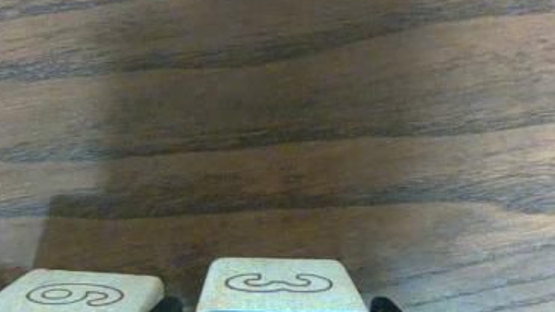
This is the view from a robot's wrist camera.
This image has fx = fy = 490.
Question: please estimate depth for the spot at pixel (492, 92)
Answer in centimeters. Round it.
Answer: Close to 11cm.

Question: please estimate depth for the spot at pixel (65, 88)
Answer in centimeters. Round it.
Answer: Close to 10cm.

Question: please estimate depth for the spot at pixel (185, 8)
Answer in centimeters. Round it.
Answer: Close to 10cm.

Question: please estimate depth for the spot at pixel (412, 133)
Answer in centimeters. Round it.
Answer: Close to 11cm.

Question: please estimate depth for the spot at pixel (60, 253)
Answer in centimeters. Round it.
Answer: Close to 11cm.

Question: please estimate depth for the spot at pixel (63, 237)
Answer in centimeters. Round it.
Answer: Close to 11cm.

